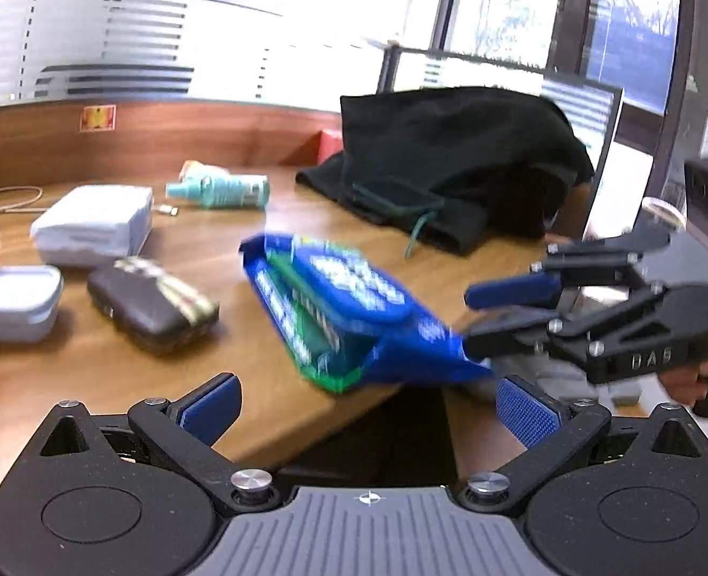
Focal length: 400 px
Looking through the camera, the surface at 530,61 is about 1.527m away.
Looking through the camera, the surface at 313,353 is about 0.243m away.
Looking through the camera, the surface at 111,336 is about 0.234m away.
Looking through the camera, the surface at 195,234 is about 0.422m away.
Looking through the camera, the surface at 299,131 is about 0.886m away.
